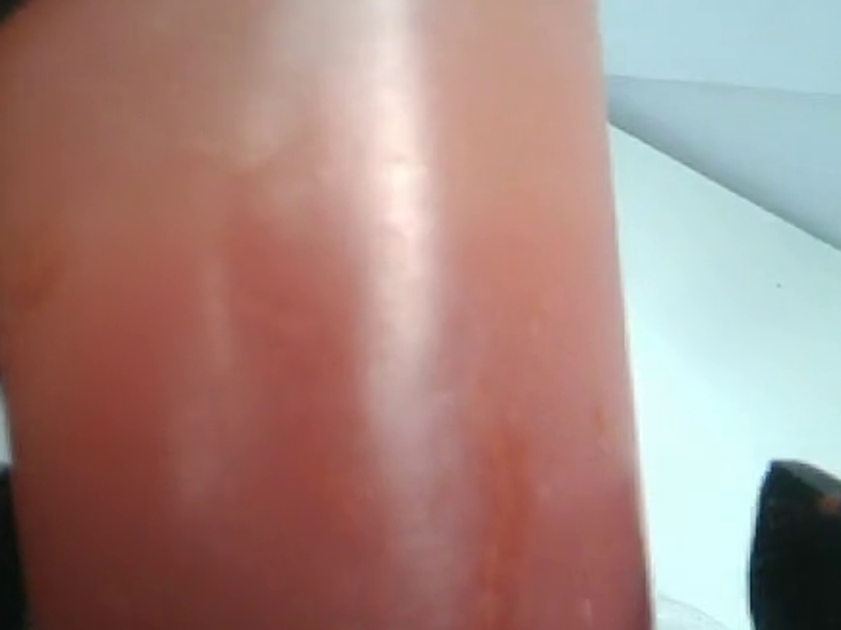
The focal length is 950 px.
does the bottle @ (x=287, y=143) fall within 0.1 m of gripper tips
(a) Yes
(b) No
(a) Yes
